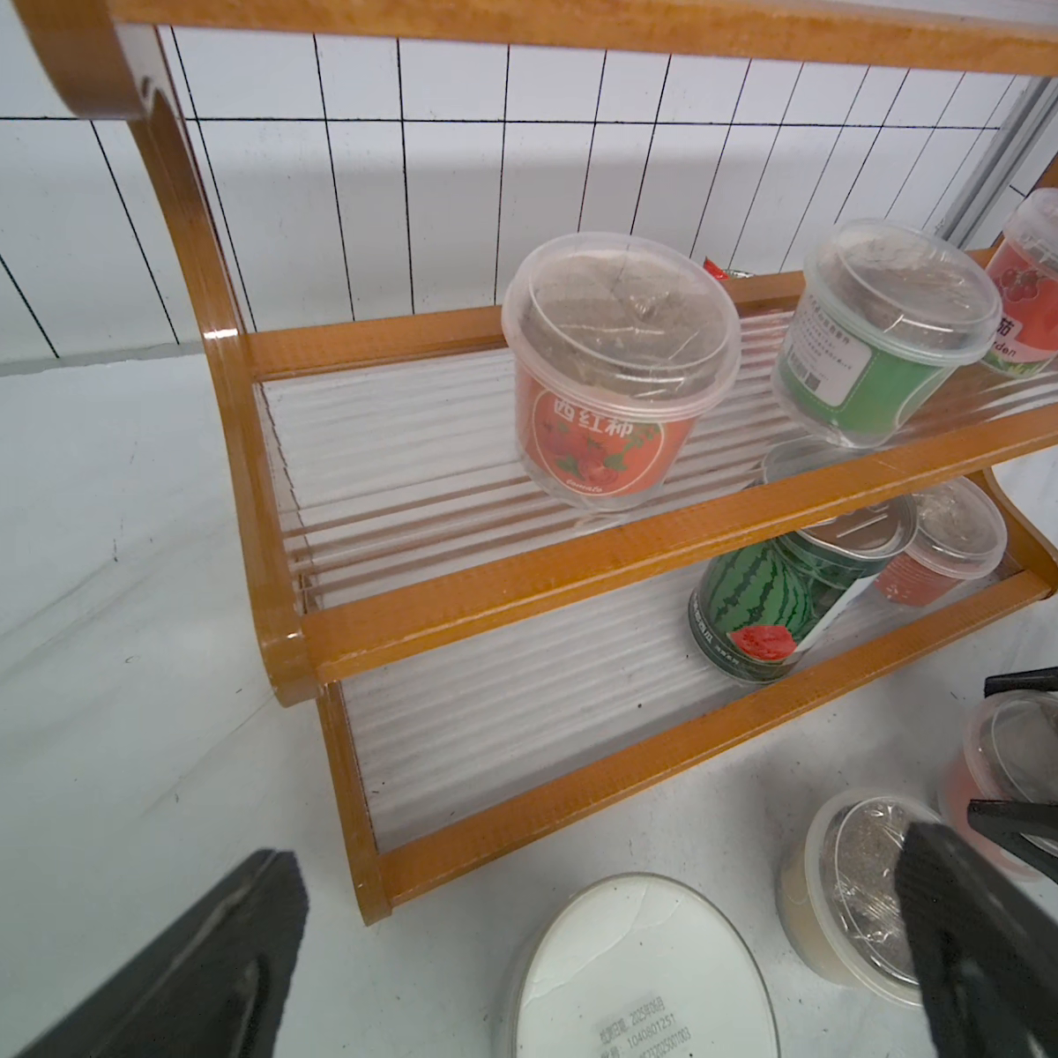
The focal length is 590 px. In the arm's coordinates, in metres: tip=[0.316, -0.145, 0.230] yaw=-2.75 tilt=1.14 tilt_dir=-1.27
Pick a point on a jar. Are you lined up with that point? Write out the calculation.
Jar: at (637, 971)
Going straight down, the gripper lands at: (472, 970)
Gap right in the image ≈ 0.046 m
Gap up in the image ≈ -0.006 m
Image right, in the arm's axes = (cos(yaw), sin(yaw)) = (cos(-2.75), sin(-2.75)) = (-0.924, -0.382)
Image up, in the arm's axes = (-sin(yaw), cos(yaw)) = (0.382, -0.924)
Move = gap right × image right + gap up × image up = 0.046 × (-0.924, -0.382) + (-0.006) × (0.382, -0.924) = (-0.045, -0.012) m
Target = tip + move = (0.316, -0.145) + (-0.045, -0.012) = (0.271, -0.157) m
Distance to move = √((-0.045)² + (-0.012)²) = 0.047 m
Lined up (within 0.02 m)? 0.047 ≥ 0.02, so no
